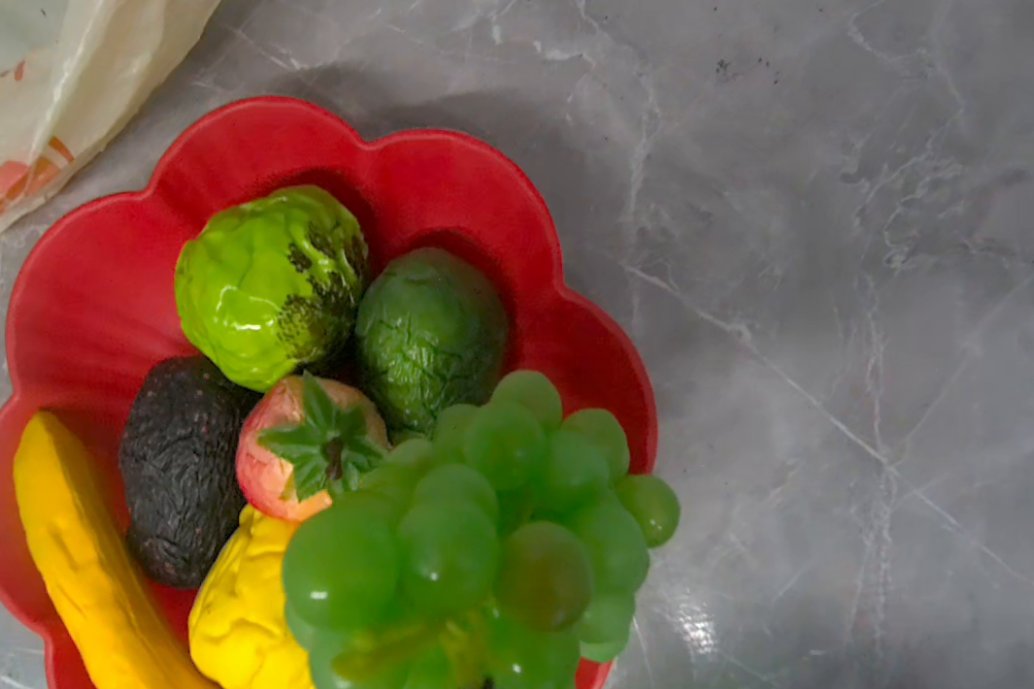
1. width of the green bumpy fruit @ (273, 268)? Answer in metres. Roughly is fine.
Probably around 0.07 m.
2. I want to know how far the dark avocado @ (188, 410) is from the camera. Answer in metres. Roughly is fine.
About 0.24 m.
